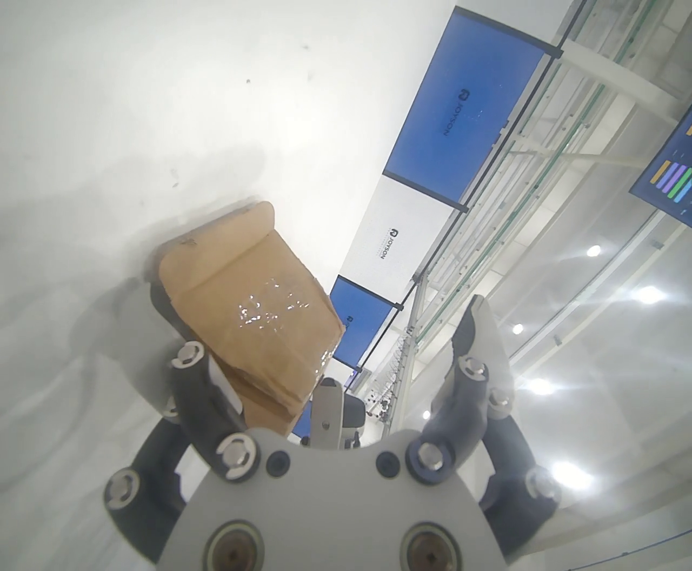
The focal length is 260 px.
Q: I need the depth offset of the point at (x=539, y=384) relative to the carton at (x=253, y=312), please. Use a full sentence.
A: Behind the carton at (x=253, y=312), at a greater camera distance, sits the point at (x=539, y=384), by 400 cm.
Q: distance from camera to the point at (x=583, y=113)? Use a full sentence.
A: The distance between the lens and the point at (x=583, y=113) is 282 cm.
Q: Does the point at (x=167, y=38) lie farther from the camera than the point at (x=428, y=151)?
A: no
